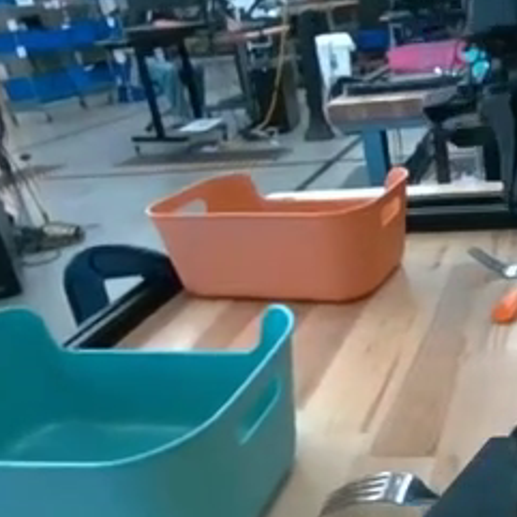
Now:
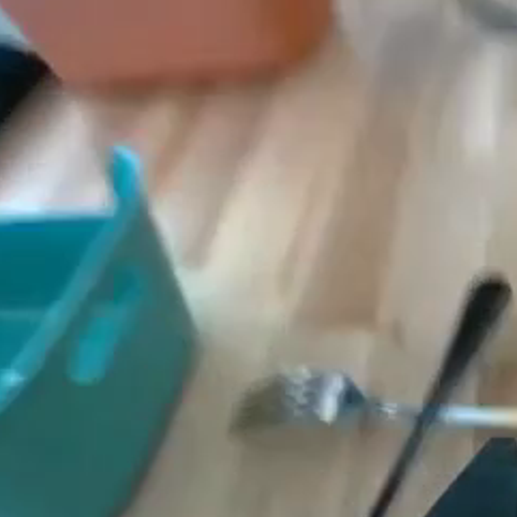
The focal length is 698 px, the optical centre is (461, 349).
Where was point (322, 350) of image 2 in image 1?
[395, 466]
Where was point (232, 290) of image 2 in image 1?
[324, 429]
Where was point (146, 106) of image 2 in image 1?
[260, 306]
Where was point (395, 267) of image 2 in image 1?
[452, 419]
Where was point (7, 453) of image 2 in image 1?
[188, 475]
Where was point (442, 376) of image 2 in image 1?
hidden
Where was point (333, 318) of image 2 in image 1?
[403, 449]
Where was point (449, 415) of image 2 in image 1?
hidden
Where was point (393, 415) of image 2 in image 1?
hidden
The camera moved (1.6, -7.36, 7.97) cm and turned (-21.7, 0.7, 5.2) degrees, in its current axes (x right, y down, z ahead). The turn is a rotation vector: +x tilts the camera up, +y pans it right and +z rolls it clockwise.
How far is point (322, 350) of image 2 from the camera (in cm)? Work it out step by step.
Same point in image 1: (395, 466)
Lens distortion: small
With the camera's turn undone = (395, 466) rotated by (21.7, -0.7, -5.2) degrees = (385, 205)
Parallax in y = 205 − 350 = -145 px
Pixels from centre = 205 − 349 = -144 px
Depth = (focal length × move down − pixels from centre × move ahead) ÷ parallax = (698 × (-7.36) − (-144) × 7.97) ÷ (-145) = (-5137.28 − (-1147.68)) ÷ (-145) = -3989.6 ÷ (-145) = 27.5 cm
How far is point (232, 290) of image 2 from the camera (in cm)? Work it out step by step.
Same point in image 1: (324, 429)
Lens distortion: small
With the camera's turn undone = (324, 429) rotated by (21.7, -0.7, -5.2) degrees = (307, 173)
Parallax in y = 173 − 290 = -117 px
Pixels from centre = 173 − 349 = -176 px
Depth = (focal length × move down − pixels from centre × move ahead) ÷ parallax = (698 × (-7.36) − (-176) × 7.97) ÷ (-117) = (-5137.28 − (-1402.72)) ÷ (-117) = -3734.56 ÷ (-117) = 31.9 cm
